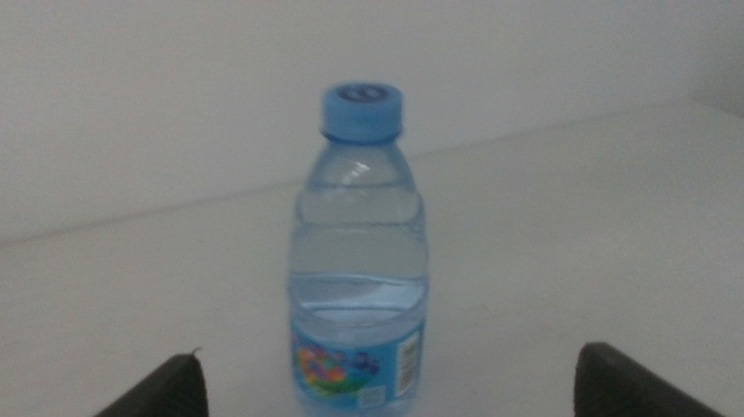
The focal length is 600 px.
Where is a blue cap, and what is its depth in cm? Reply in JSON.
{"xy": [364, 109], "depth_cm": 21.0}
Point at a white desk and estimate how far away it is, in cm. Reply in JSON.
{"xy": [608, 227], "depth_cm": 45.7}
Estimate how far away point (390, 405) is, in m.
0.288
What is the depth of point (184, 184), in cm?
48.6
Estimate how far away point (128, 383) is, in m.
0.325
